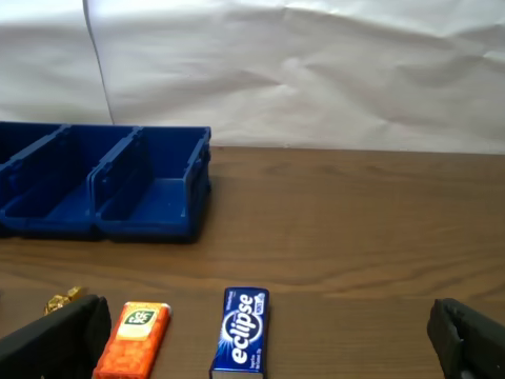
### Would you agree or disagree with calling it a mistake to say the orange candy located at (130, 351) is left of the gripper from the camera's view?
disagree

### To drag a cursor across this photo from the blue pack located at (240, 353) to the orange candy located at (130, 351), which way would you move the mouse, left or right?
left

